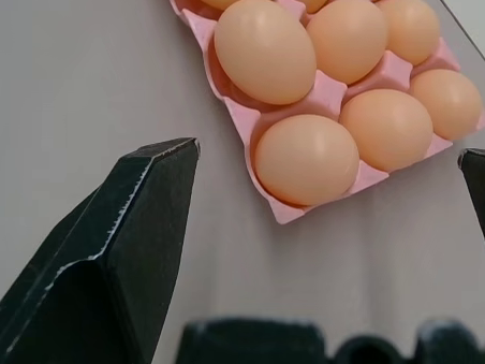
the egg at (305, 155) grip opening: 4 cm
